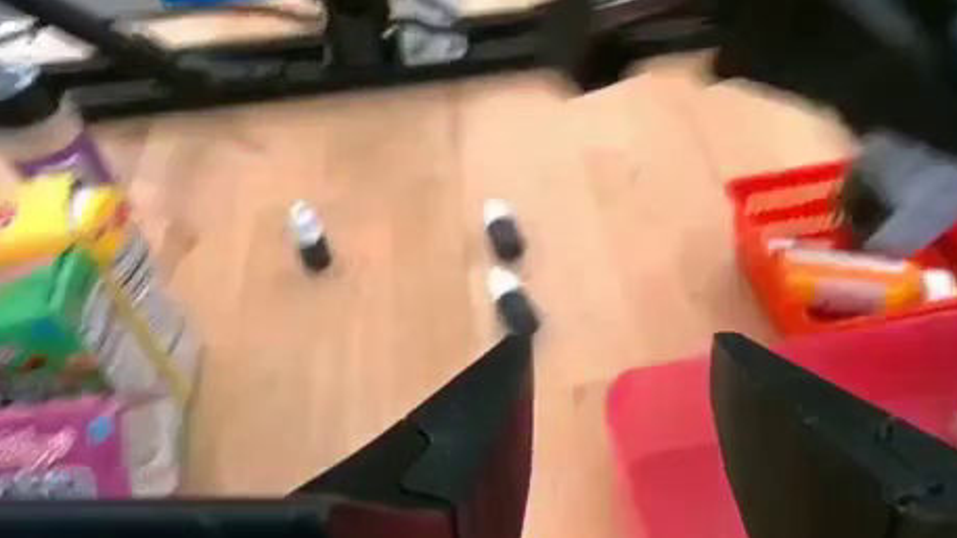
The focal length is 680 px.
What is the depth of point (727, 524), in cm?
31.9
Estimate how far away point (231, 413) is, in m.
0.36
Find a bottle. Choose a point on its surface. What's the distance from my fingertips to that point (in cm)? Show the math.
Where the fingertips would meet: at (619, 359), depth ~ 10.9 cm
Bottle: at (36, 132), depth ~ 39.4 cm
Forward = object depth - fingertip depth = 39.4 - 10.9 = 28.5 cm
Right of the fingertips ~ -31.4 cm
Down from the fingertips ~ -8.4 cm
Straight-line distance = sqrt(forward**2 + right**2 + down**2) = sqrt(28.5**2 + (-31.4)**2 + (-8.4)**2) = 43.2 cm
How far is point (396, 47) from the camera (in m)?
0.56
